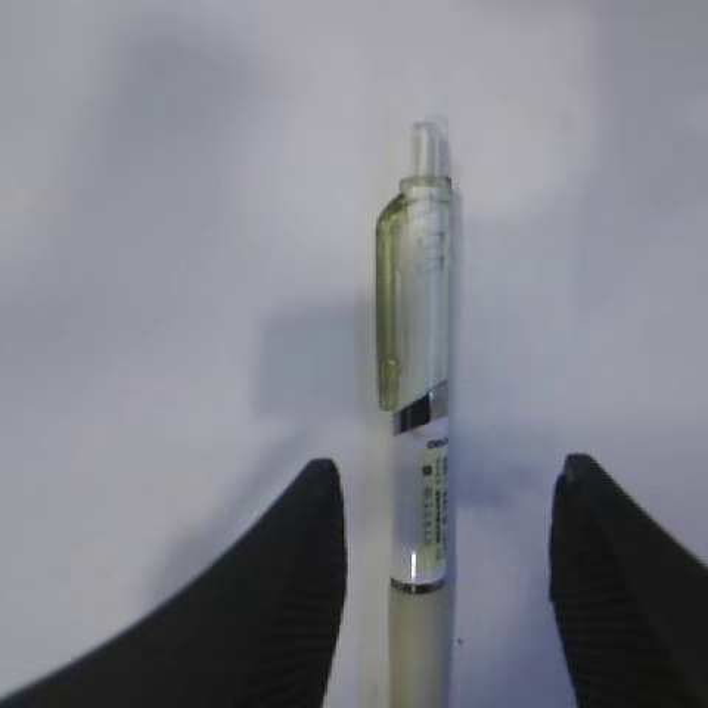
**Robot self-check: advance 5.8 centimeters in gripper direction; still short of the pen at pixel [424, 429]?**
no

